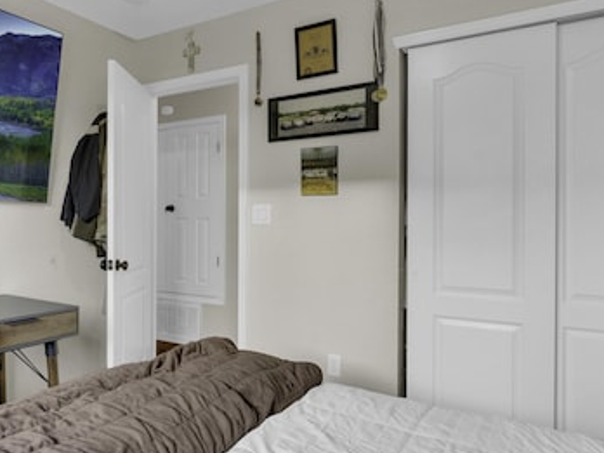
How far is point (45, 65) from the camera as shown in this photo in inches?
101

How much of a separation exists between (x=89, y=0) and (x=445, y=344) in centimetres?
265

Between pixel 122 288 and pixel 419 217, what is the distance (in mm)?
1561

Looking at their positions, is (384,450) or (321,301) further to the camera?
(321,301)

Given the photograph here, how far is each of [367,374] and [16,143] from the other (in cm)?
222

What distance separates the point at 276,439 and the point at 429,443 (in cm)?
36

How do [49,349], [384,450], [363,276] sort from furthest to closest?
[363,276], [49,349], [384,450]

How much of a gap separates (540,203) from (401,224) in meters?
0.58

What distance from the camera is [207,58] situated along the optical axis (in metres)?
3.03

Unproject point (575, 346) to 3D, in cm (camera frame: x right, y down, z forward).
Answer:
(111, 50, 233)

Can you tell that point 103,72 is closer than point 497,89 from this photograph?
No

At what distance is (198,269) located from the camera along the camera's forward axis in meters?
4.19

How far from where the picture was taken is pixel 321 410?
1388mm

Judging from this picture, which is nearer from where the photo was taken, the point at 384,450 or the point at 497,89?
the point at 384,450

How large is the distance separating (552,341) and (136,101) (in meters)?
2.39

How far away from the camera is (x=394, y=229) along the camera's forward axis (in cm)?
258

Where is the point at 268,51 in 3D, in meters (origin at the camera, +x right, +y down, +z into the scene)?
(-0.21, -1.01, 2.87)

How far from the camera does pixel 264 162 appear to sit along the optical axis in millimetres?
2887

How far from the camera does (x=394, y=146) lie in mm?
2585

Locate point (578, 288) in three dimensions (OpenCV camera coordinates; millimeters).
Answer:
(1119, 260, 2324)

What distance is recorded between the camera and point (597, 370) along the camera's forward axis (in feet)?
7.54

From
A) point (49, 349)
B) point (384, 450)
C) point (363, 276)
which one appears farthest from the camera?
point (363, 276)

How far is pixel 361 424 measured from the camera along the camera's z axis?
1.33 metres
